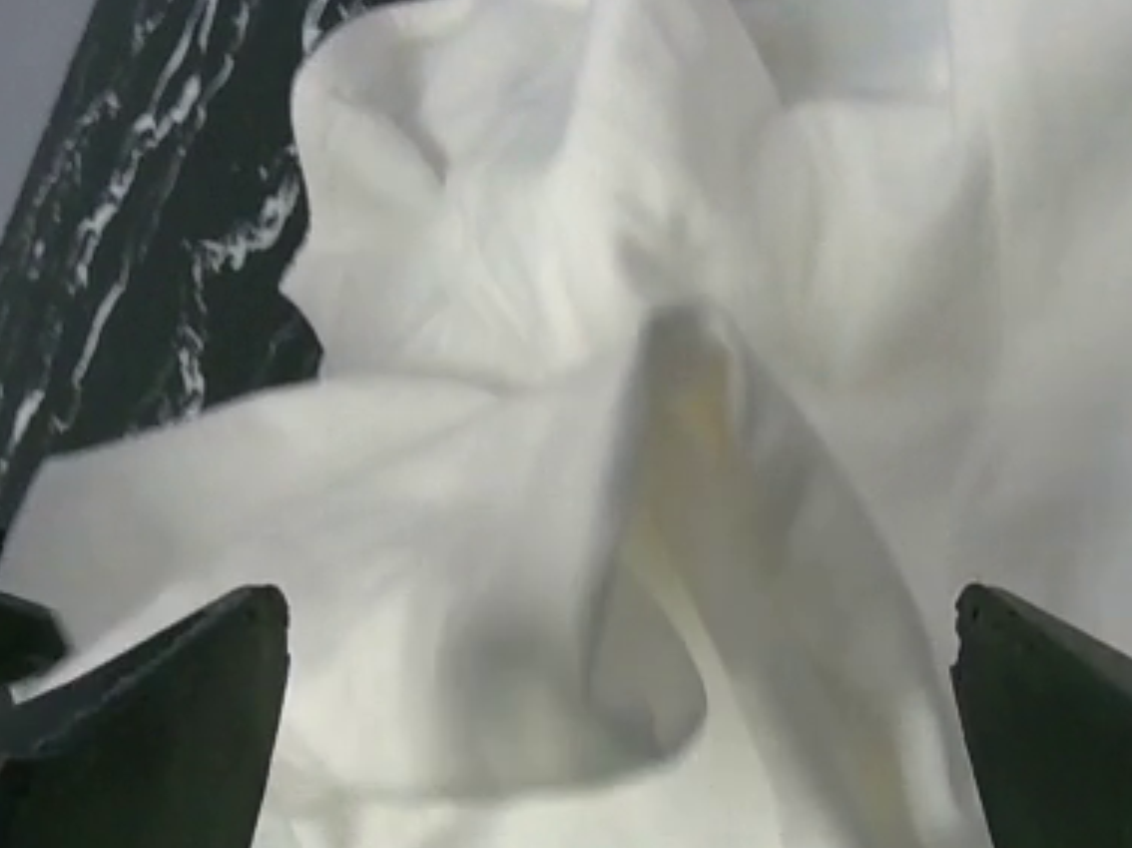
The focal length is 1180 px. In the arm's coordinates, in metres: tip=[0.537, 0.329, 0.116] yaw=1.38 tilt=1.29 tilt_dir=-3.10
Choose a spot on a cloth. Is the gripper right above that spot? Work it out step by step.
Cloth: pixel (831, 241)
Where the gripper would land: (612, 615)
Error right in the image ≈ 0.000 m
Error up in the image ≈ 0.084 m
Image right, in the arm's axes = (cos(yaw), sin(yaw)) = (cos(1.38), sin(1.38)) = (0.190, 0.982)
Image up, in the arm's axes = (-sin(yaw), cos(yaw)) = (-0.982, 0.190)
Move = error right · image right + error up · image up = 0.000 · (0.190, 0.982) + 0.084 · (-0.982, 0.190) = (-0.082, 0.016) m
Target = tip + move = (0.537, 0.329) + (-0.082, 0.016) = (0.455, 0.345) m
Length of the move = √((-0.082)² + 0.016²) = 0.084 m
Lined up (within 0.02 m)? 0.084 ≥ 0.02, so no
